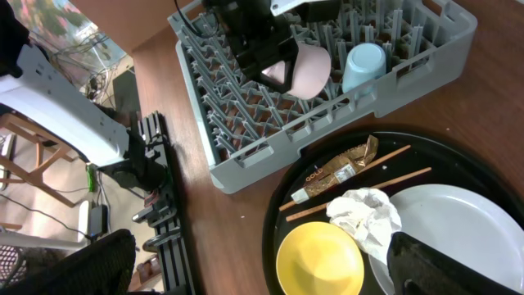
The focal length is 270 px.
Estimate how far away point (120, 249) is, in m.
0.086
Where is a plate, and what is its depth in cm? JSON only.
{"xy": [452, 218], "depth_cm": 36.8}
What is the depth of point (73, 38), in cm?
213.5
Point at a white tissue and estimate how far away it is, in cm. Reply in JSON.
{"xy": [363, 213], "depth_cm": 37.0}
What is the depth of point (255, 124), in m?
0.553
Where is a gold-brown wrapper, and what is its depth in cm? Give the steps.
Location: (357, 156)
Edges: (304, 189), (377, 146)
Span in pixels = √((377 − 304)² + (189 − 146)²) = 85 px
Physical span ≈ 13.9 cm
Depth = focal length × physical span / span in pixels = 270 × 13.9 / 85 = 44.2 cm
